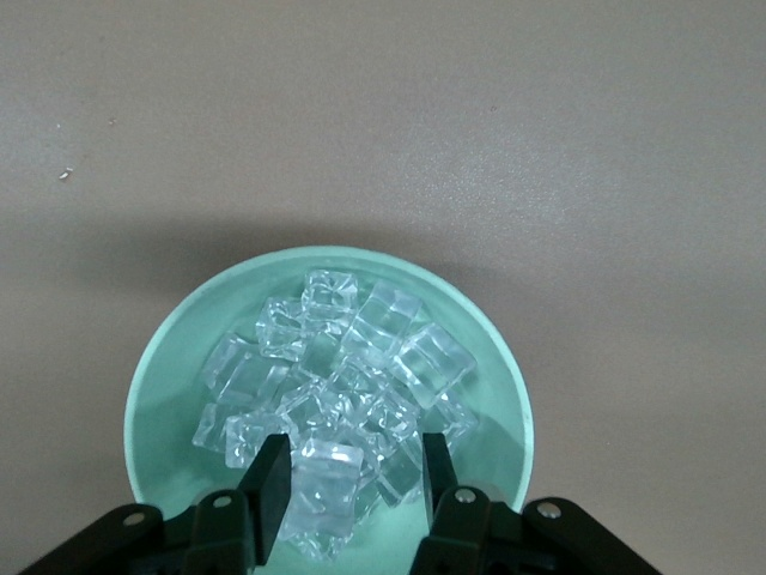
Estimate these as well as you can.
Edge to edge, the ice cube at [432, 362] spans 0.9 inches.
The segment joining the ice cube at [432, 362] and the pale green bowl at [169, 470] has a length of 4.0 inches.
